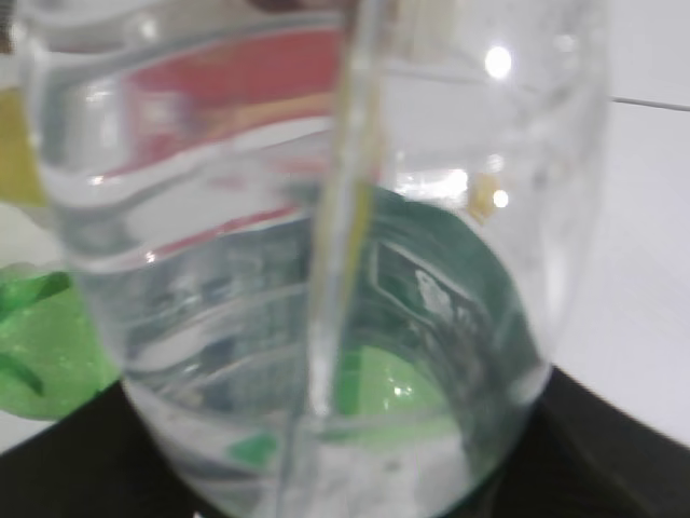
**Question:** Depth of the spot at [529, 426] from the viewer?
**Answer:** 0.083 metres

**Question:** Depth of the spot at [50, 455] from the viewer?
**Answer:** 0.067 metres

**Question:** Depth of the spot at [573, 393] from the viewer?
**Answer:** 0.084 metres

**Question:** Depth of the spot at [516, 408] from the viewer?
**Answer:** 0.089 metres

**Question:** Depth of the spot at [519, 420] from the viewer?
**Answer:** 0.088 metres

